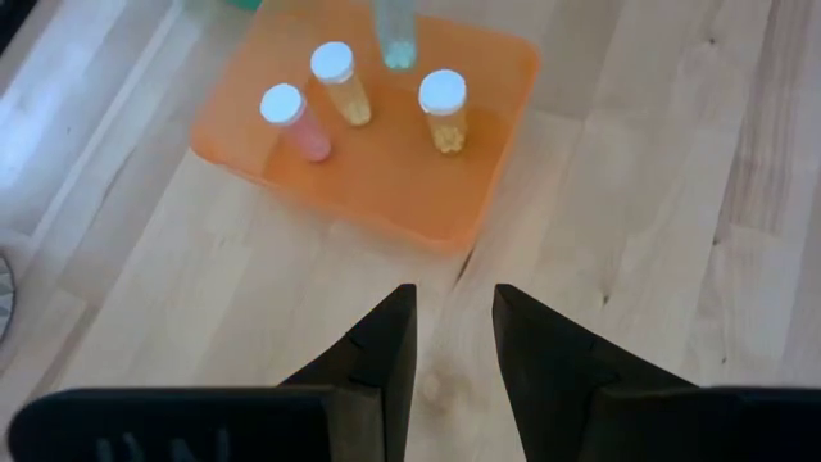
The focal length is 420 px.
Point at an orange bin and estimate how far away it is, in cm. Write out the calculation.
Pixel: (389, 185)
Opposite edges: (231, 59), (506, 154)
Size in the image = sqrt((506 - 231)^2 + (154 - 59)^2) = 291 px
Physical size: about 19.3 cm
Depth = focal length * physical size / size in the image = 420 * 19.3 / 291 = 27.9 cm
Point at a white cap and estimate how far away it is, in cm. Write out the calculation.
Pixel: (443, 90)
Opposite edges: (418, 92), (466, 92)
Size in the image = 466 - 418 = 48 px
Physical size: about 2.7 cm
Depth = focal length * physical size / size in the image = 420 * 2.7 / 48 = 23.6 cm
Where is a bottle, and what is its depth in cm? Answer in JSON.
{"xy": [331, 58], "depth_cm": 25.5}
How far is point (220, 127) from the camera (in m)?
0.273
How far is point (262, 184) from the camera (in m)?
0.305
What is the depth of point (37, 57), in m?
0.389
